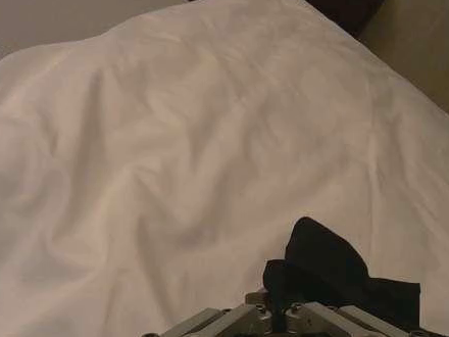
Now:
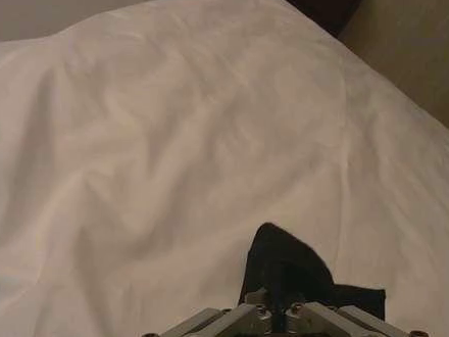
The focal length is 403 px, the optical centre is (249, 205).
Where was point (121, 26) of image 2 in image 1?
[157, 28]
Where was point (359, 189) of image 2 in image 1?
[388, 189]
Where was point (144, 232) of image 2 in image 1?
[192, 224]
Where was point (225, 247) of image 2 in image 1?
[265, 241]
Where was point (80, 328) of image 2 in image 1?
[144, 309]
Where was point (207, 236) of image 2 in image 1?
[249, 230]
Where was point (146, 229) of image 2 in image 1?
[194, 221]
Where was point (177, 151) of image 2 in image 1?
[216, 149]
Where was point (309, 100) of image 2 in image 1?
[336, 101]
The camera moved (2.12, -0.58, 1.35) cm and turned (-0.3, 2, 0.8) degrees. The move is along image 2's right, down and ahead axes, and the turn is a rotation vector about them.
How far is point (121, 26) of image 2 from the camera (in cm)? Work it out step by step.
Same point in image 1: (157, 28)
Lens distortion: small
With the camera's turn undone = (157, 28) rotated by (0.3, -2, -0.8) degrees = (139, 25)
Disparity in x = 139 − 121 = 18 px
Pixels from centre = 139 − 249 = -110 px
Depth = (focal length × move right − pixels from centre × move ahead) ÷ disparity = (403 × 2.12 − (-110) × 1.35) ÷ 18 = (854.36 − (-148.5)) ÷ 18 = 1002.86 ÷ 18 = 55.7 cm
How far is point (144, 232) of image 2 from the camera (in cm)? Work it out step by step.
Same point in image 1: (192, 224)
Lens distortion: small
With the camera's turn undone = (192, 224) rotated by (0.3, -2, -0.8) degrees = (178, 223)
Disparity in x = 178 − 144 = 34 px
Pixels from centre = 178 − 249 = -71 px
Depth = (focal length × move right − pixels from centre × move ahead) ÷ disparity = (403 × 2.12 − (-71) × 1.35) ÷ 34 = (854.36 − (-95.85)) ÷ 34 = 950.21 ÷ 34 = 27.9 cm
